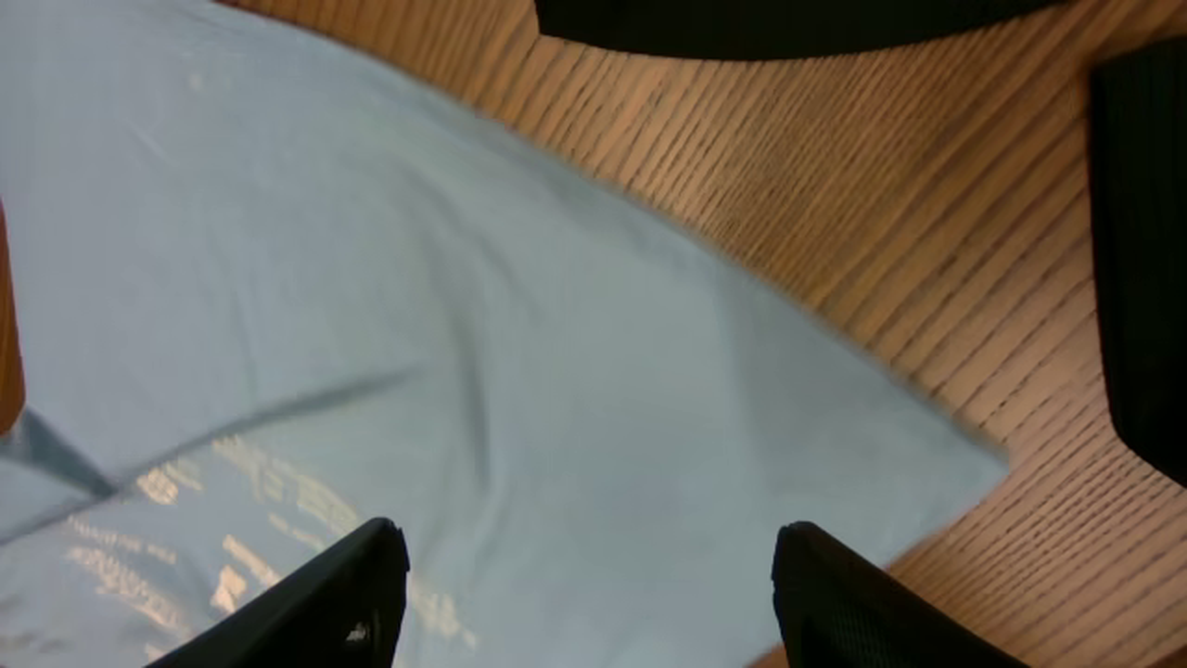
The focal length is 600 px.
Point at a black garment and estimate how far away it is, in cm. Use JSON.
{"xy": [752, 38], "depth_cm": 21.0}
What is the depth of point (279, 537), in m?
0.368
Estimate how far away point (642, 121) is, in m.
0.232
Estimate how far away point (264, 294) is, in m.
0.315
